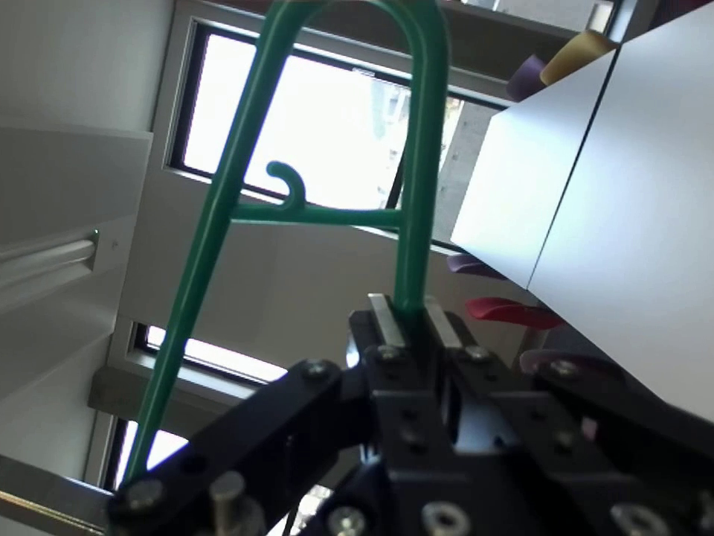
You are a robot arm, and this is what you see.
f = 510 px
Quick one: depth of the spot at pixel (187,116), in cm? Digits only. 349.6
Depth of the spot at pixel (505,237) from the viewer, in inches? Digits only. 82.3
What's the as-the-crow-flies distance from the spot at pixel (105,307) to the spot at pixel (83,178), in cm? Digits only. 80.0
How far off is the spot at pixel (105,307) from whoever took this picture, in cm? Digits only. 246.2
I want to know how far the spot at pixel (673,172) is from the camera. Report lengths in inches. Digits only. 43.2
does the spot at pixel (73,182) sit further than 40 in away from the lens yes
